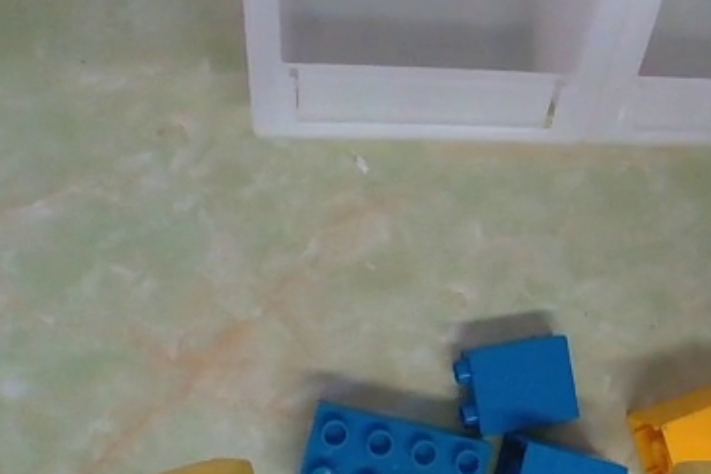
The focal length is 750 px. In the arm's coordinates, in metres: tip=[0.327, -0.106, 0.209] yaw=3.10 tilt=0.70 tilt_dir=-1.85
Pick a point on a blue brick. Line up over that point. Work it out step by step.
Blue brick: pixel (369, 463)
Going straight down, the gripper lands at: (362, 377)
Error right in the image ≈ 0.002 m
Error up in the image ≈ -0.029 m
Image right, in the arm's axes = (cos(yaw), sin(yaw)) = (cos(3.10), sin(3.10)) = (-0.999, 0.042)
Image up, in the arm's axes = (-sin(yaw), cos(yaw)) = (-0.042, -0.999)
Move = error right × image right + error up × image up = 0.002 × (-0.999, 0.042) + (-0.029) × (-0.042, -0.999) = (-0.001, 0.029) m
Target = tip + move = (0.327, -0.106) + (-0.001, 0.029) = (0.326, -0.077) m
Length of the move = √((-0.001)² + 0.029²) = 0.029 m
Lined up before moving (within 0.02 m)? 0.029 ≥ 0.02, so no
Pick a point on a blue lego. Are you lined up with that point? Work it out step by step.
Blue lego: pixel (518, 383)
Going straight down, the gripper lands at: (362, 377)
Error right in the image ≈ 0.057 m
Error up in the image ≈ -0.001 m
Image right, in the arm's axes = (cos(yaw), sin(yaw)) = (cos(3.10), sin(3.10)) = (-0.999, 0.042)
Image up, in the arm's axes = (-sin(yaw), cos(yaw)) = (-0.042, -0.999)
Move = error right × image right + error up × image up = 0.057 × (-0.999, 0.042) + (-0.001) × (-0.042, -0.999) = (-0.057, 0.003) m
Target = tip + move = (0.327, -0.106) + (-0.057, 0.003) = (0.270, -0.103) m
Length of the move = √((-0.057)² + 0.003²) = 0.057 m
Lined up (within 0.02 m)? 0.057 ≥ 0.02, so no
